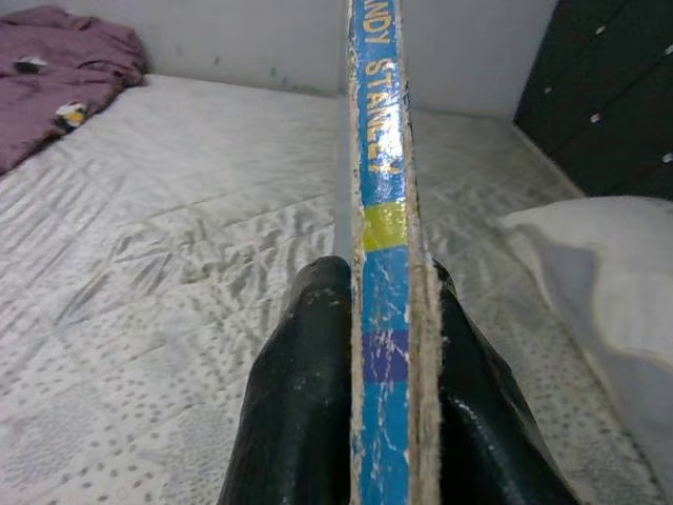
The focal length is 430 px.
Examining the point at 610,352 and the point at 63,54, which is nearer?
the point at 610,352

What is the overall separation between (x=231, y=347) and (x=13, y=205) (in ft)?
1.629

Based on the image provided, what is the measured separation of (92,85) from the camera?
110.9 cm

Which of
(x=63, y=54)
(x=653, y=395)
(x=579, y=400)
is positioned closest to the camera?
(x=653, y=395)

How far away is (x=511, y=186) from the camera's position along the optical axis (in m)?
1.032

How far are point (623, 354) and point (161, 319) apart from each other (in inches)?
22.92

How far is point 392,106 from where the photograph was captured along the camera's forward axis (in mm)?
71

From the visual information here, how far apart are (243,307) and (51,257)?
0.304m

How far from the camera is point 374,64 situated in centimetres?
7.7

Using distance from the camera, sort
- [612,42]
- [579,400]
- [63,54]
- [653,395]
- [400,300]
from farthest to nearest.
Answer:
[63,54], [612,42], [579,400], [653,395], [400,300]

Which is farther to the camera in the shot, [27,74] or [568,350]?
[27,74]

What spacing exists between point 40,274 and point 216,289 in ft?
0.805

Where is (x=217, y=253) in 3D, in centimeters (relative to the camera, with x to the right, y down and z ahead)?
(-19.7, -0.2, 68.2)

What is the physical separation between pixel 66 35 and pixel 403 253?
5.004 feet

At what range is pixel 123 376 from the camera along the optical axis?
1.595ft

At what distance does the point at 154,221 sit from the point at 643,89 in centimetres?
102.1

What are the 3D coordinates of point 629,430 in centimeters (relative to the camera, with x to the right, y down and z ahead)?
(34.4, 21.0, 50.5)

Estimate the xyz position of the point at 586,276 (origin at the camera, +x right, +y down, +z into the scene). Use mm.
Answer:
(354, 31, 610)

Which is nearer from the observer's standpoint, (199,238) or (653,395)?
(653,395)

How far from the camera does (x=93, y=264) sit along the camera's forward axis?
0.626 meters

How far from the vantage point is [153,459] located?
41.8 centimetres

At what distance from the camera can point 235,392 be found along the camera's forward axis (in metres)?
0.486

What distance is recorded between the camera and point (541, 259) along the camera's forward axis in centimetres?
70.3
